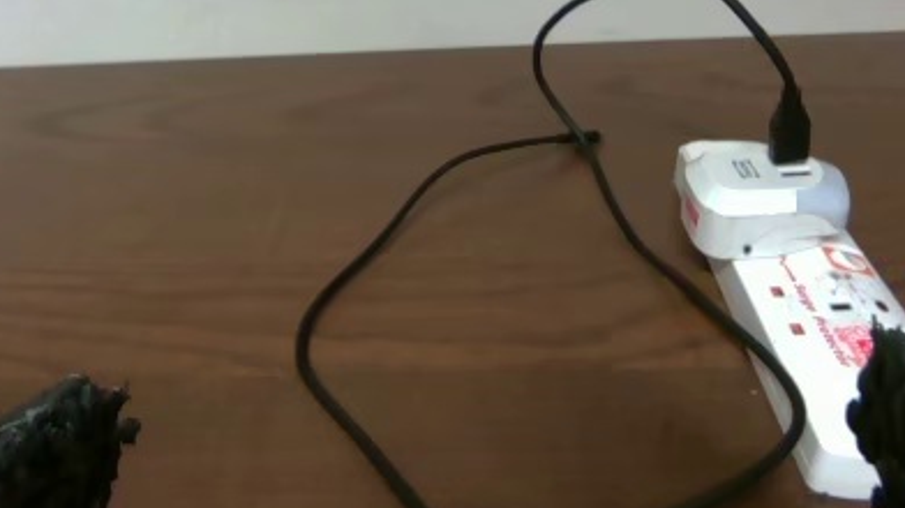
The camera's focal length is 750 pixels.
1. If you read the photo like a line of Hebrew text, does the white adapter come before or after the middle?
Options: before | after
before
2. If this image were rotated 180 degrees, which side of the gripper would the white adapter be on, left or right?
Options: right | left
left
